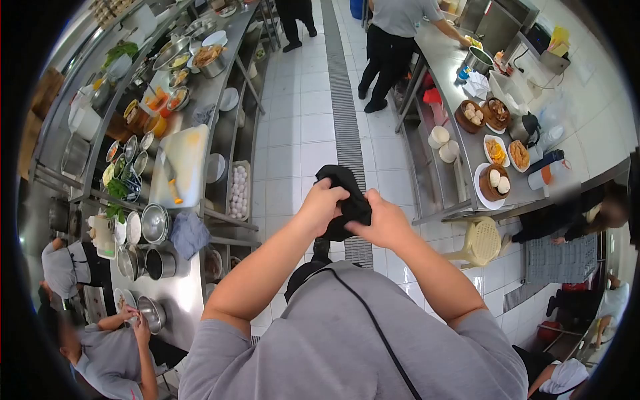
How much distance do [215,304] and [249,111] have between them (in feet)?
5.609

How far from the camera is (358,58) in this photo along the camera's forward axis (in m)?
1.895

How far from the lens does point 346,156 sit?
1.651 m

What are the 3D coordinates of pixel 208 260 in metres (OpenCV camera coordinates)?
(-0.651, 0.337, 0.918)

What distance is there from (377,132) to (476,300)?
5.162 ft

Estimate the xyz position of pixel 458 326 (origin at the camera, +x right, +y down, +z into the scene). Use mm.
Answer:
(252, 253, 286)

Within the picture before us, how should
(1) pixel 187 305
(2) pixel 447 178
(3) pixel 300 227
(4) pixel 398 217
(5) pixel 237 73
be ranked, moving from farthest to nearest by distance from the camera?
(5) pixel 237 73 > (2) pixel 447 178 > (1) pixel 187 305 > (4) pixel 398 217 > (3) pixel 300 227

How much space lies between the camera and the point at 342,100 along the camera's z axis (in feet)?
5.872

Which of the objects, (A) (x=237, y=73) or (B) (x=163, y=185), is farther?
(A) (x=237, y=73)

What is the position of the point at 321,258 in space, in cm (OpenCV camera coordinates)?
(-6.5, 43.1, 141.8)

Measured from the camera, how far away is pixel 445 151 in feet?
3.324

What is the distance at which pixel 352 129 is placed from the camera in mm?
1707

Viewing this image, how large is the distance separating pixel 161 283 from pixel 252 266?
73.3 cm

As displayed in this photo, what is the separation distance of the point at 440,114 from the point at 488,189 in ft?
2.003

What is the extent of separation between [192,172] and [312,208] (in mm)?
674

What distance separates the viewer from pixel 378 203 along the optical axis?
0.412 metres

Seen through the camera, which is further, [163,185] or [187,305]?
[163,185]

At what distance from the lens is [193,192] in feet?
2.336

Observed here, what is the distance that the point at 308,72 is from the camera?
74.42 inches

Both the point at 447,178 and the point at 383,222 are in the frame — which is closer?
the point at 383,222

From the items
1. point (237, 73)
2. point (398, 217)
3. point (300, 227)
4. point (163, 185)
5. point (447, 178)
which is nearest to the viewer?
point (300, 227)

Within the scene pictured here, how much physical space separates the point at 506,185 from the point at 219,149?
4.939 ft

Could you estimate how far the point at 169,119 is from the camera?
87.8 centimetres
